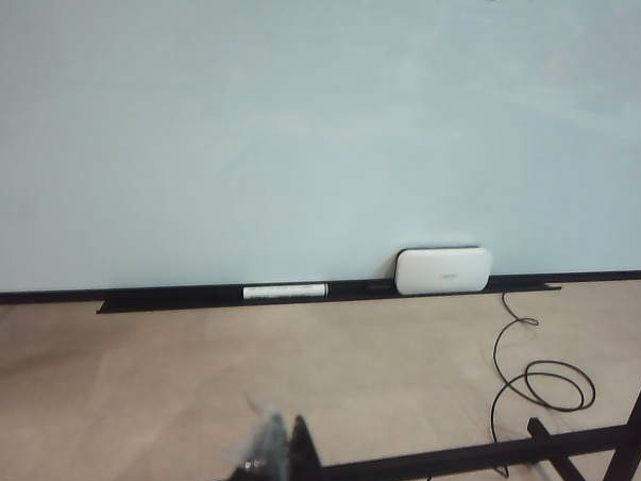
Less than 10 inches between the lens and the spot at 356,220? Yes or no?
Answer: no
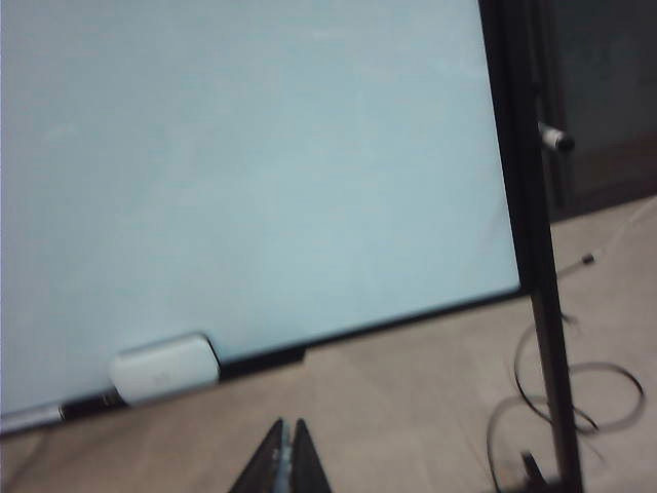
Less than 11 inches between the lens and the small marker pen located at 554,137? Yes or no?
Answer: no
